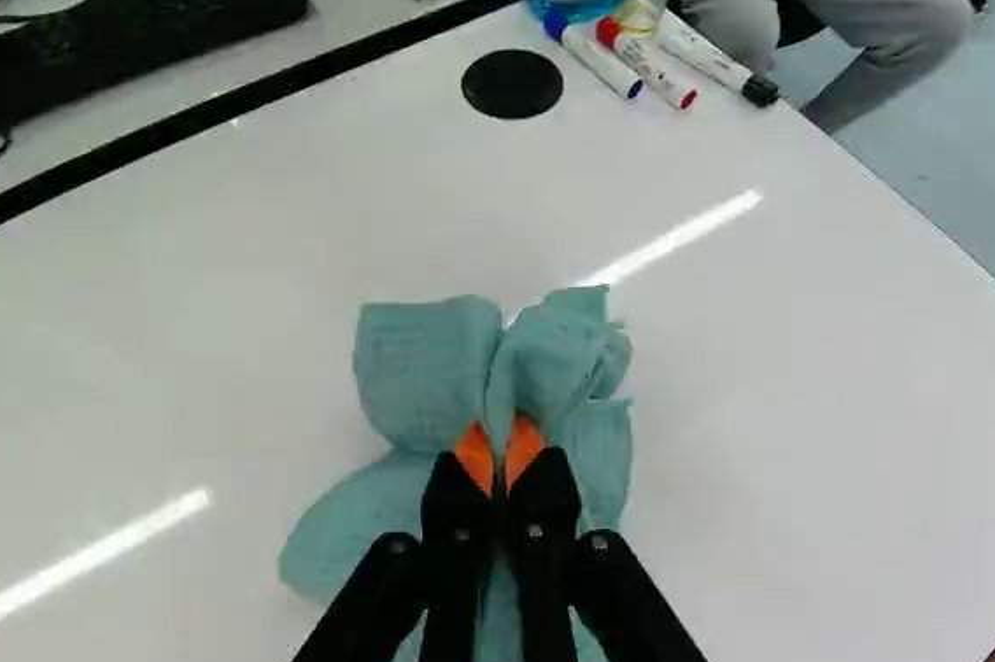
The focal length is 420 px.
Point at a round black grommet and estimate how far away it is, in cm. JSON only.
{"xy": [508, 83], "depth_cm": 36.9}
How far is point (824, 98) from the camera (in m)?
1.069
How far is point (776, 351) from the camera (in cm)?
27.3
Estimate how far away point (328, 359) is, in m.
0.274
